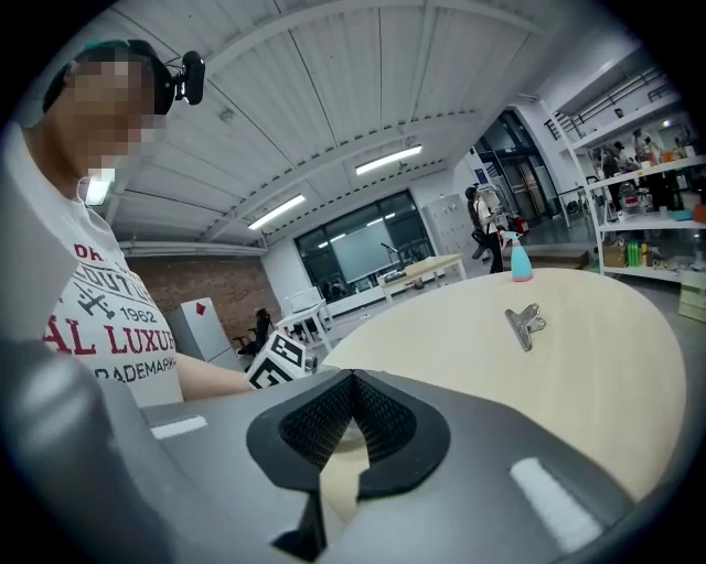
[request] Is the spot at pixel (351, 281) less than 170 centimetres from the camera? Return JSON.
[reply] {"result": false}
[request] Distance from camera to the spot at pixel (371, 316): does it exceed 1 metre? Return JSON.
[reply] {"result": true}
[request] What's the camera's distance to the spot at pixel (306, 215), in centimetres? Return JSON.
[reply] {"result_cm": 373.7}
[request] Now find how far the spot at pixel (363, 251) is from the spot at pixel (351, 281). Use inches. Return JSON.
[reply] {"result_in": 31.0}
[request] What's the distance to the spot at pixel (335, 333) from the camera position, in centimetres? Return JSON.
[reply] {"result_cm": 294.8}
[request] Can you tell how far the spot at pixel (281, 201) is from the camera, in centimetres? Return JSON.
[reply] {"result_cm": 271.7}
